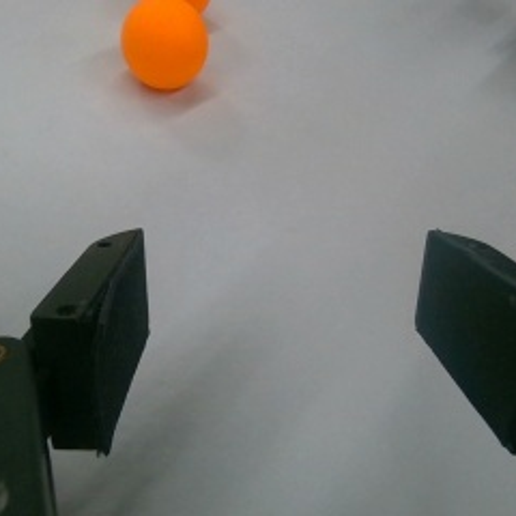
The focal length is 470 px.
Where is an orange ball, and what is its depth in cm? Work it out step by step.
Position in the image: (164, 35)
Edges: (121, 45), (207, 45)
Size in pixels = 207 − 121 = 86 px
Physical size ≈ 3.8 cm
Depth = focal length × physical size / size in pixels = 470 × 3.8 / 86 = 20.8 cm
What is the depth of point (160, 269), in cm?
17.0
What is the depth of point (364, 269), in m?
0.185
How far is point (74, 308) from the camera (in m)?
0.073
